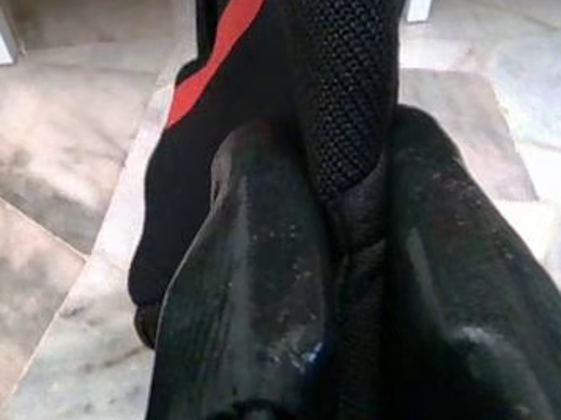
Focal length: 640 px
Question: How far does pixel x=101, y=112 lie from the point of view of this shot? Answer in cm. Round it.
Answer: 98

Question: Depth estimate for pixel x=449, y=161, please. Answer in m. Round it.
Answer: 0.07

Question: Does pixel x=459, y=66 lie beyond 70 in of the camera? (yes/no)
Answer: No

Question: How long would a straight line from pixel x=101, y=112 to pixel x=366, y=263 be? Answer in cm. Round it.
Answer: 97

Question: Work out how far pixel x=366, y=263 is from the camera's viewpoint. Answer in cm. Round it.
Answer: 7

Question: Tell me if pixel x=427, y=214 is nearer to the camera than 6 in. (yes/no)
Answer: Yes

